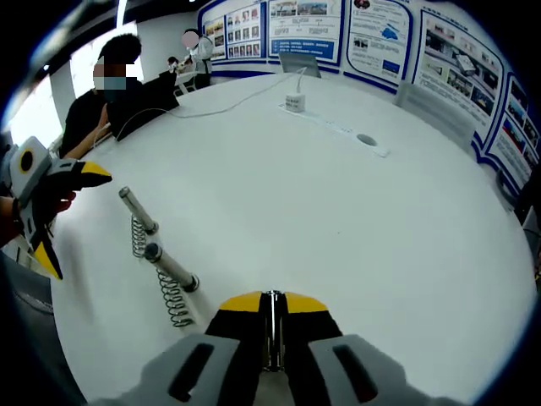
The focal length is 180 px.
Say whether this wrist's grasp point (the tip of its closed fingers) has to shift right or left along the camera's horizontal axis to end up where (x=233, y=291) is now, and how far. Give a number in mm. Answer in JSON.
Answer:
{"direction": "left", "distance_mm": 34}

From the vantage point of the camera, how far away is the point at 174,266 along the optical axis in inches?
3.77

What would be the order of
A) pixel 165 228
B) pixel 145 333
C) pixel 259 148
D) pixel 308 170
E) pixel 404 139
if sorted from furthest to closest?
1. pixel 404 139
2. pixel 259 148
3. pixel 308 170
4. pixel 165 228
5. pixel 145 333

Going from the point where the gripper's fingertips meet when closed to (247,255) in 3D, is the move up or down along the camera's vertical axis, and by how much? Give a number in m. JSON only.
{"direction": "up", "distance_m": 0.023}

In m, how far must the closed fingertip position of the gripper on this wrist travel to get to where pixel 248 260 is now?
0.035

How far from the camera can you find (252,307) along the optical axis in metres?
0.081

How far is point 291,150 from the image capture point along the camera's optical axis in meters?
0.241

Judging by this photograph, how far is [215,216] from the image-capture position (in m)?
0.167

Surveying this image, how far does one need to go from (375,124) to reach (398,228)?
31.2cm

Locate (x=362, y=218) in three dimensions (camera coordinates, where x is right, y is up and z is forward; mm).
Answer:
(90, -10, 167)

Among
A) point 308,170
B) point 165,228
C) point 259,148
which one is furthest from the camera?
point 259,148

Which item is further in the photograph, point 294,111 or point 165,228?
point 294,111

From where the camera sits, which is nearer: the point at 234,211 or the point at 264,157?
the point at 234,211

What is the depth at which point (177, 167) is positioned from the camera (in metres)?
0.220

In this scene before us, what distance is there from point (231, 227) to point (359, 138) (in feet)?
0.897

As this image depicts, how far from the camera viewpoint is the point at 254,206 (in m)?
0.175

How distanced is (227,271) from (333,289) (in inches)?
3.32

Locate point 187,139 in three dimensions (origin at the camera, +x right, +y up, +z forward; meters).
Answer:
(-0.154, 0.124, 0.274)

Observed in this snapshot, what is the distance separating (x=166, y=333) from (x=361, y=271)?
16.6 centimetres

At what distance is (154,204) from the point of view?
177mm

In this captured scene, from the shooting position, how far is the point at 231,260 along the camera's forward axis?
0.139 m

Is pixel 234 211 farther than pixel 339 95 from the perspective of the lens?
No

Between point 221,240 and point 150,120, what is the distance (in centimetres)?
48.5

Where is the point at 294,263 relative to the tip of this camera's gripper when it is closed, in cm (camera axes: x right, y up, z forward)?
(1.2, 1.8, 1.3)

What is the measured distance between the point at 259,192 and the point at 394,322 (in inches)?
7.17

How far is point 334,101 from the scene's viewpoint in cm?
43.8

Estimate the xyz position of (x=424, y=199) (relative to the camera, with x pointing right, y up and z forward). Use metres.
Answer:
(0.217, 0.014, 0.189)
